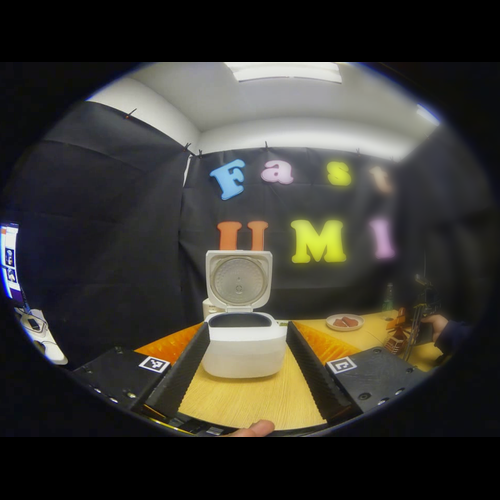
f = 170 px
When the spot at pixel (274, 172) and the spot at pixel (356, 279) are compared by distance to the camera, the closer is the spot at pixel (356, 279).
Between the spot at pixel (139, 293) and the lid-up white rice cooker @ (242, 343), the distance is 0.713m.
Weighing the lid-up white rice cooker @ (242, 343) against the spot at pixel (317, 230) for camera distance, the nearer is the lid-up white rice cooker @ (242, 343).
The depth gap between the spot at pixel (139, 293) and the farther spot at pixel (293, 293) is 0.195m.
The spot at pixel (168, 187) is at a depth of 0.931m.
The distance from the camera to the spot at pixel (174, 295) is 0.901m.
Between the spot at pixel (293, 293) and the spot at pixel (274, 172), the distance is 0.924m.
